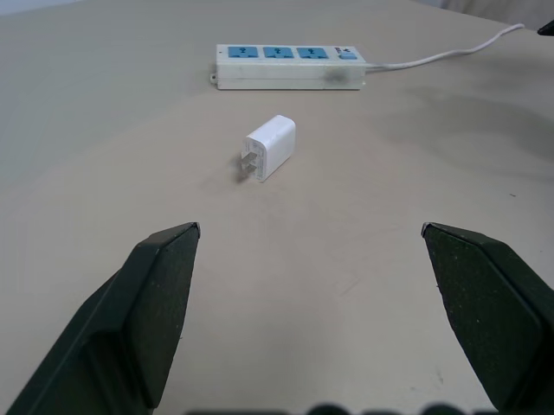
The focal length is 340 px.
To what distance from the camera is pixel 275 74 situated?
0.376 m

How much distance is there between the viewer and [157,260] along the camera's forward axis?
0.233 ft

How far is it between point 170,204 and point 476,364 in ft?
0.713

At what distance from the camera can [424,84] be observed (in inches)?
16.45

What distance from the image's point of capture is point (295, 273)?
215mm

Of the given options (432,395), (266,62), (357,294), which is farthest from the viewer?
(266,62)

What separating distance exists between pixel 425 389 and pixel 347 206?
0.134 m

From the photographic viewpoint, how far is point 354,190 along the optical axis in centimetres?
27.3

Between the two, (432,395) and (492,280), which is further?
(432,395)

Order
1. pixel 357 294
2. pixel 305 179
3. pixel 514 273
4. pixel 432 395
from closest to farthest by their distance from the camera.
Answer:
pixel 514 273 < pixel 432 395 < pixel 357 294 < pixel 305 179

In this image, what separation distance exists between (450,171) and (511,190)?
0.051 meters

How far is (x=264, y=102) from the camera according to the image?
36.5cm

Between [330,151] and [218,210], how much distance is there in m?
0.120

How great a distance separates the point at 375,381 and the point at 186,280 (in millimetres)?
120

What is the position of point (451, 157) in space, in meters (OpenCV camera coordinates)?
(0.162, -0.048, 0.315)

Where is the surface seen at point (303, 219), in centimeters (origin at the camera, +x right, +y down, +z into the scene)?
(1.9, 0.7, 24.8)

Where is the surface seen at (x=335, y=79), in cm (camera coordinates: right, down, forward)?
(6.6, -14.8, 38.8)

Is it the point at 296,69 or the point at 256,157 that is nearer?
the point at 256,157

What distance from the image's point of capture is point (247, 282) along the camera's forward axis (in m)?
0.206

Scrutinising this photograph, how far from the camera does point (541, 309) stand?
0.059 metres

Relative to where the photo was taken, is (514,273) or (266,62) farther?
(266,62)

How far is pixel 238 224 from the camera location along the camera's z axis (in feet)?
0.791

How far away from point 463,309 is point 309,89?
1.153ft
